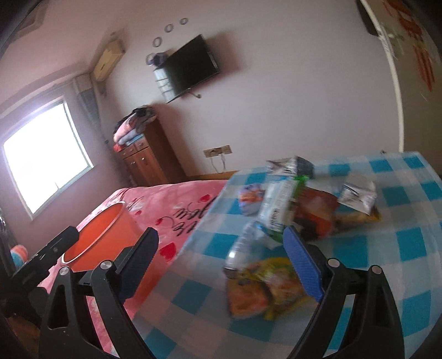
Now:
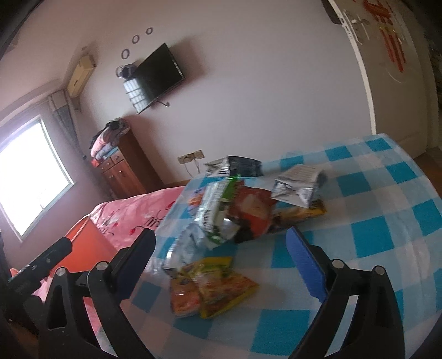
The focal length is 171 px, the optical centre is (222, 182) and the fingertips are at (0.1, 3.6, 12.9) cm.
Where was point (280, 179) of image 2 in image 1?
[348, 185]
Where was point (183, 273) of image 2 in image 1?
[245, 273]
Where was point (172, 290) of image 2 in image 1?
[230, 291]
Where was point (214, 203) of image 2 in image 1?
[283, 202]
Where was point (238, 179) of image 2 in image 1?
[305, 180]
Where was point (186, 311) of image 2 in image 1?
[248, 313]
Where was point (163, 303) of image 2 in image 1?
[215, 304]
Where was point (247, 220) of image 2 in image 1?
[313, 221]
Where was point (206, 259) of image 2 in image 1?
[273, 259]
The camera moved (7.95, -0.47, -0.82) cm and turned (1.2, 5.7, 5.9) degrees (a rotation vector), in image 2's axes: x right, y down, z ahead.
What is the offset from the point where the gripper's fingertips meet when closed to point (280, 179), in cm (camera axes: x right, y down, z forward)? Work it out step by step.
Same point in image 1: (348, 185)
Lens distortion: too large to triangulate
Depth by eye ≈ 21.6 cm
Right of the camera ≈ 7.7 cm
Down from the camera ≈ -0.4 cm
From the fingertips = (right, down, depth) − fingertips = (7.7, -0.4, 21.6) − (0.1, 3.6, 12.9) = (7.6, -4.0, 8.7) cm
Would the fingertips close on that exact spot? no
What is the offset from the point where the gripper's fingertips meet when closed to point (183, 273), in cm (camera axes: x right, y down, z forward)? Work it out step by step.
Same point in image 1: (245, 273)
Lens distortion: too large to triangulate
Depth by eye ≈ 20.9 cm
Right of the camera ≈ -5.5 cm
Down from the camera ≈ 12.6 cm
From the fingertips = (right, down, depth) − fingertips = (-5.5, 12.6, 20.9) − (0.1, 3.6, 12.9) = (-5.6, 9.0, 8.0) cm
Would the fingertips close on that exact spot? no
